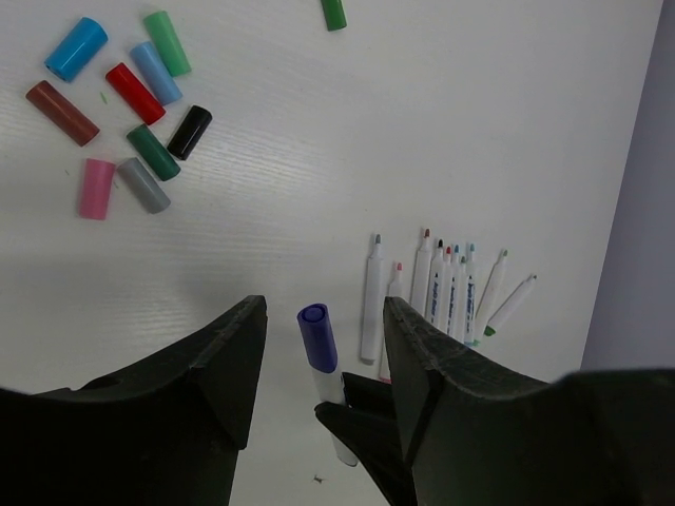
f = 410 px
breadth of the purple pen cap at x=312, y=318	1 cm
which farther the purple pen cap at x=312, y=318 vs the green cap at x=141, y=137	the green cap
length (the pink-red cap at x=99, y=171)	3 cm
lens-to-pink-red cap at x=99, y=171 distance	21 cm
